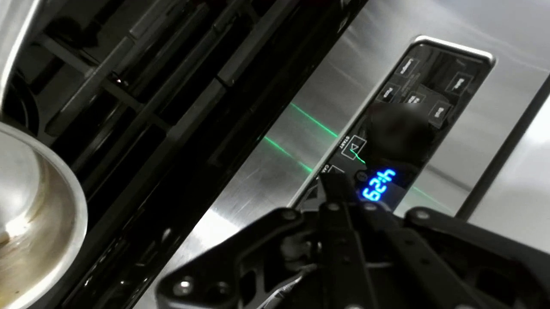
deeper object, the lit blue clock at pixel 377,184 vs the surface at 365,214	The lit blue clock at pixel 377,184.
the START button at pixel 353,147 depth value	250 millimetres.
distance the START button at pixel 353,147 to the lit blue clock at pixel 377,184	35 millimetres.
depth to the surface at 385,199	228 millimetres.
